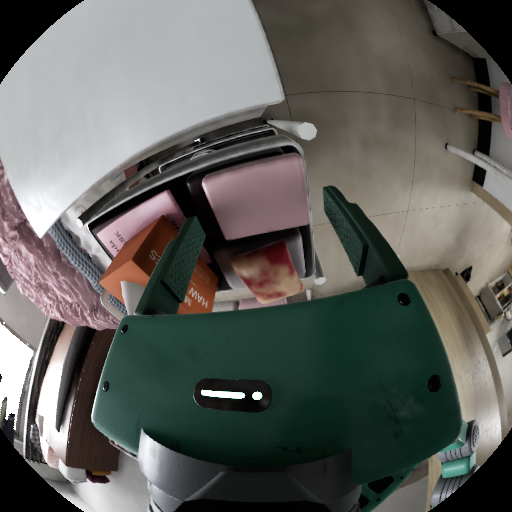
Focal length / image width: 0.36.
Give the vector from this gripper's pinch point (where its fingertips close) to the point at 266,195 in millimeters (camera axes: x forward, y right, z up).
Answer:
(4, 6, 15)

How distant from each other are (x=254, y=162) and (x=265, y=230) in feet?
0.20

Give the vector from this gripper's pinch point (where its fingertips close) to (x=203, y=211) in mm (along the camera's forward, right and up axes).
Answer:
(38, -56, 11)

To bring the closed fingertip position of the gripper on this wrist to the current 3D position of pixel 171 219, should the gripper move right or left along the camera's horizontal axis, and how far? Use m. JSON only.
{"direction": "left", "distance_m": 0.085}

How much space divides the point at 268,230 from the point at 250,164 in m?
0.06

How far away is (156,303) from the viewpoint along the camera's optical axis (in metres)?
0.09

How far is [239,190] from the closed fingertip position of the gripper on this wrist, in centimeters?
2.4

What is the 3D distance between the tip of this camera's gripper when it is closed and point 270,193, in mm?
18

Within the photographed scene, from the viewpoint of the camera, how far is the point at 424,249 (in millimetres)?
1053

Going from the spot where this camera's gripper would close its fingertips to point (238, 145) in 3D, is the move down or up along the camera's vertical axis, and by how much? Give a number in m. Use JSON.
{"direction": "up", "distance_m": 0.085}

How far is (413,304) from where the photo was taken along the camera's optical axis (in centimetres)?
3.6

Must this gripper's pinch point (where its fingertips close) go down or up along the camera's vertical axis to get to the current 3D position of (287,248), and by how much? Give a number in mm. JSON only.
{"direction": "down", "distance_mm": 28}

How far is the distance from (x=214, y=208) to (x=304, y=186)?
0.08 metres

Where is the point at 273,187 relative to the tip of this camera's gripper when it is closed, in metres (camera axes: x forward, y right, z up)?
(-0.001, 0.011, 0.020)

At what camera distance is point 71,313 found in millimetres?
687

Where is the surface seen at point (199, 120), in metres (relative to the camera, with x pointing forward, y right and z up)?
(0.075, -0.029, 0.070)

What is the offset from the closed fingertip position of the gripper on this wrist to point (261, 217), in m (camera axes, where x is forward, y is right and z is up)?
(0.018, 0.002, -0.001)

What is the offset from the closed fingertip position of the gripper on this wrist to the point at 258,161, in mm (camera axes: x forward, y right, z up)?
(-7, -1, 40)

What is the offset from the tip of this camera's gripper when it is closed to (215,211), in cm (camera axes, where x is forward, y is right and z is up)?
(1.5, -3.8, 0.4)

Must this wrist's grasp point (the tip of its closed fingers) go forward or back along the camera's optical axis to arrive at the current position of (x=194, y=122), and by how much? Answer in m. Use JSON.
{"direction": "back", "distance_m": 0.066}
